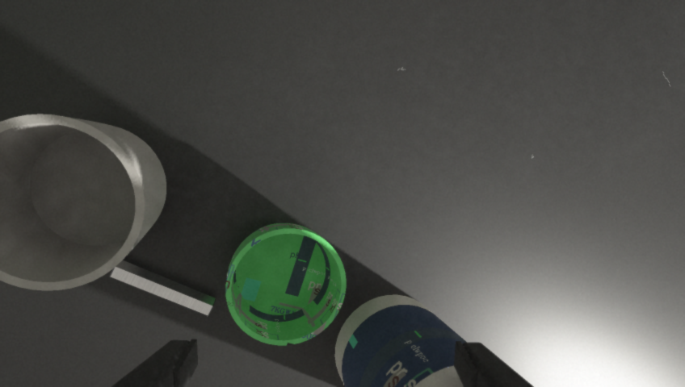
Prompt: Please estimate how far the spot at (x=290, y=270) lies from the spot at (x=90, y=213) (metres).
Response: 0.089

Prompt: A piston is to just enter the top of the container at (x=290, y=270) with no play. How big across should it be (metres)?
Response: 0.046

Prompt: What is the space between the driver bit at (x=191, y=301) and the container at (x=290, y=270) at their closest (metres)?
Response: 0.009

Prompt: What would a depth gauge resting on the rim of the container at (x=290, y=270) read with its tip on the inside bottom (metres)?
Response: 0.024

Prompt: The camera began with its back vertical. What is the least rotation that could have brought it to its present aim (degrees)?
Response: 75

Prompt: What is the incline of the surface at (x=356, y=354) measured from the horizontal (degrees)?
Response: 90

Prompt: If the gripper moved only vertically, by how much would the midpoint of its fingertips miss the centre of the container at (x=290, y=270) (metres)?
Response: 0.010

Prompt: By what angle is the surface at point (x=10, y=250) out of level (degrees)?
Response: 90

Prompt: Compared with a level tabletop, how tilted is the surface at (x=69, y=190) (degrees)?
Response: 0

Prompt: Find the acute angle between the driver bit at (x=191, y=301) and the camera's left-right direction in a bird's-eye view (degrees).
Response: 28

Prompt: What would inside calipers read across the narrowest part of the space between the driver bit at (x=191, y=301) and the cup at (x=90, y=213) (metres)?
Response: 0.005

